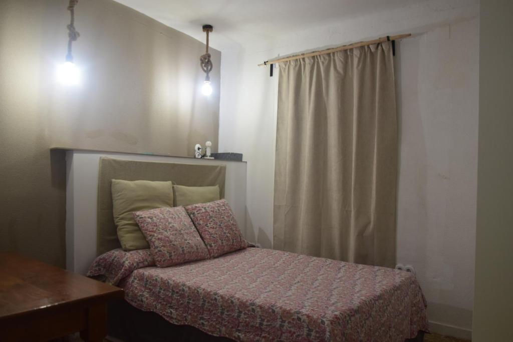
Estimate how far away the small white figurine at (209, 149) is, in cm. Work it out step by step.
Edges: (207, 140), (209, 158)
True size ~ 18.0 cm
Apparent size = sqrt((209 - 207)**2 + (158 - 140)**2) = 18 px
Focal length ~ 360 px
Depth = focal length * true size / apparent size = 360 * 18.0 / 18 = 360.0 cm
